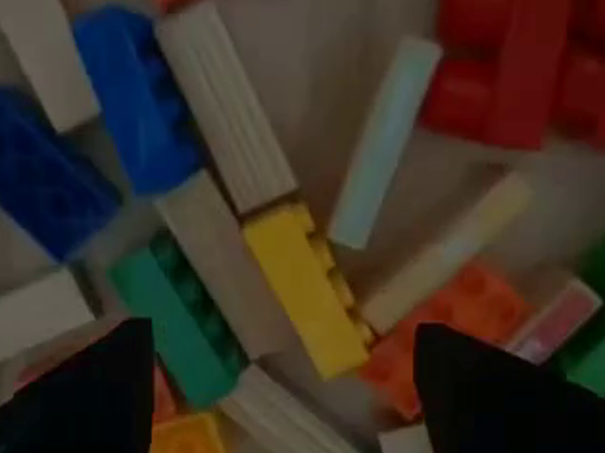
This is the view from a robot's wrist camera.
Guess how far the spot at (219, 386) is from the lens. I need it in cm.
22.6 cm
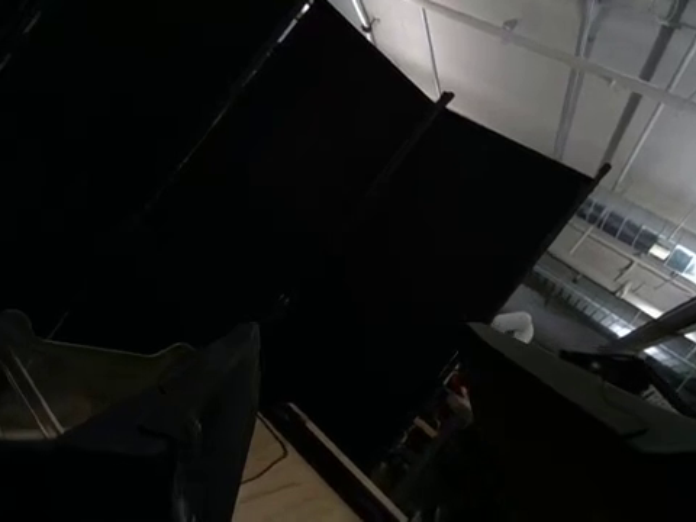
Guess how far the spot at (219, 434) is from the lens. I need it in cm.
7.6 cm
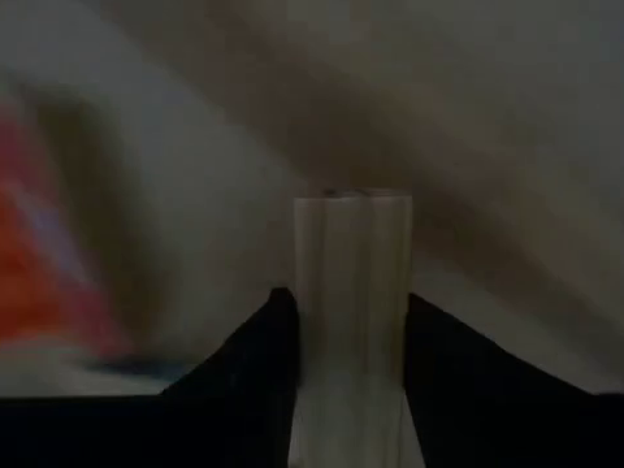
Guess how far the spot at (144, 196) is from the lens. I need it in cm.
13.6 cm
